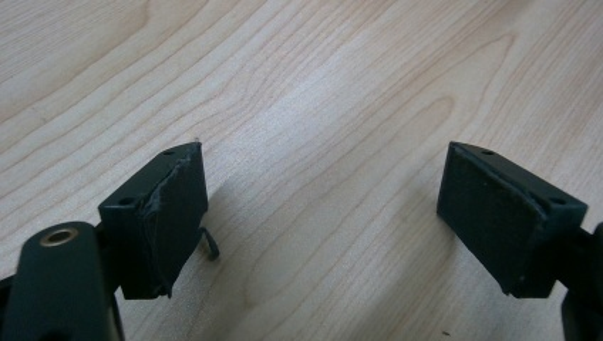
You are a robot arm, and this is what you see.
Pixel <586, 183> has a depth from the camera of 10.5 centimetres.
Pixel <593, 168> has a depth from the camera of 10.7 centimetres.
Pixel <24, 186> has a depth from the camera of 10.3 centimetres.
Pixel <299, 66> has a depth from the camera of 12.6 centimetres.
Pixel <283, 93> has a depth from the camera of 12.0 centimetres.
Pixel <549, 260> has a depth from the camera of 6.1 centimetres.
